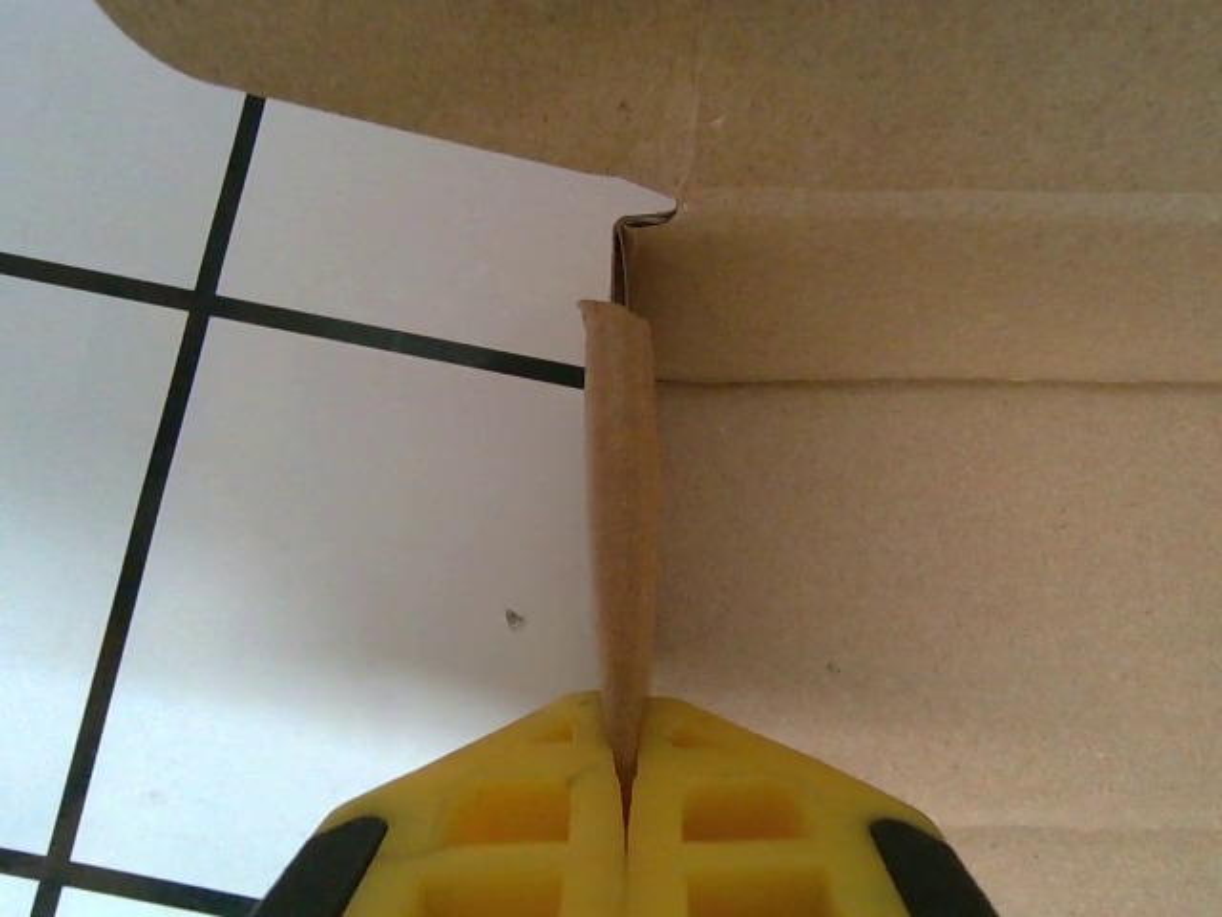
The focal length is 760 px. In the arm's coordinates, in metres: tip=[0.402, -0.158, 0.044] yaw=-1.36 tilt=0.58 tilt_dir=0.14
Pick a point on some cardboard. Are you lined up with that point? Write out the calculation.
Cardboard: pixel (927, 291)
Going straight down, the gripper lands at: (606, 685)
Gap right in the image ≈ 0.054 m
Gap up in the image ≈ 0.066 m
Image right, in the arm's axes = (cos(yaw), sin(yaw)) = (cos(-1.36), sin(-1.36)) = (0.209, -0.978)
Image up, in the arm's axes = (-sin(yaw), cos(yaw)) = (0.978, 0.209)
Move = gap right · image right + gap up · image up = 0.054 · (0.209, -0.978) + 0.066 · (0.978, 0.209) = (0.076, -0.039) m
New position = tip + move = (0.402, -0.158) + (0.076, -0.039) = (0.478, -0.197) m
Distance to move = √(0.076² + (-0.039)²) = 0.085 m
Lined up (within 0.02 m)? 0.085 ≥ 0.02, so no
